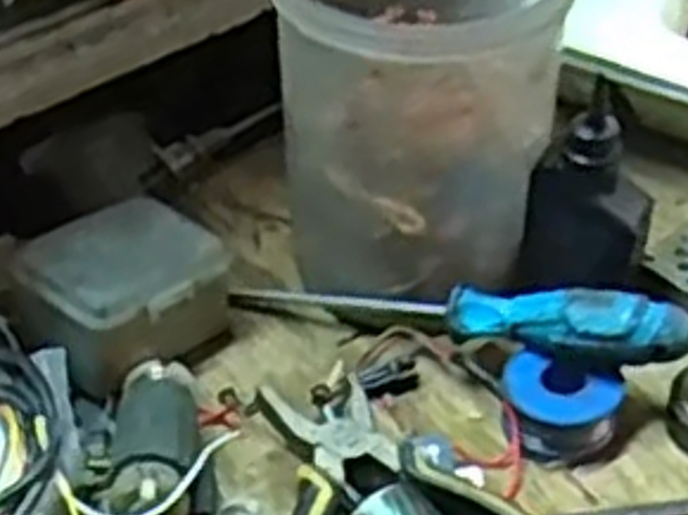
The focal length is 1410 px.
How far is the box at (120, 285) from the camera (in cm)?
69.6
